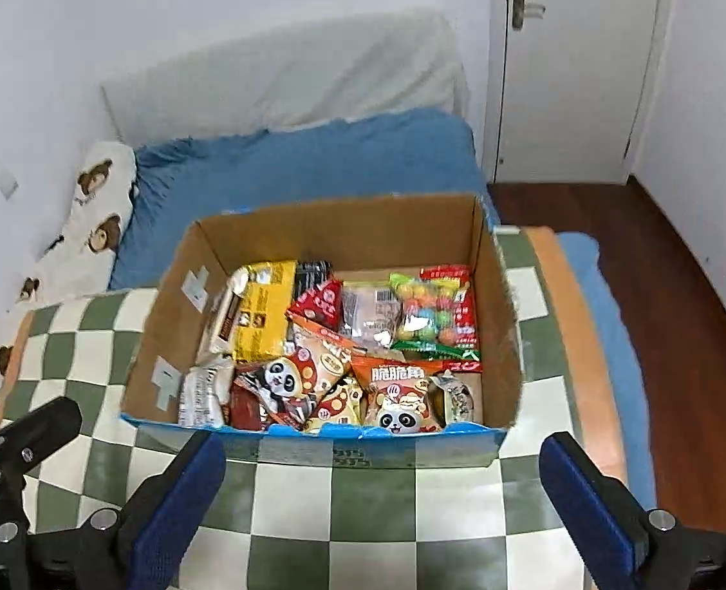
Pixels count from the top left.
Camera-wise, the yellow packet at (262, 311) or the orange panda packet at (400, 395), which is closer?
The orange panda packet sits closer.

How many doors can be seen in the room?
There is one door.

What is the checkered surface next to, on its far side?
It is next to a bed with a blue cover.

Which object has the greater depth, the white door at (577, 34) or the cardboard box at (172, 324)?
My answer is the white door.

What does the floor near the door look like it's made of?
Dark reddish-brown wood

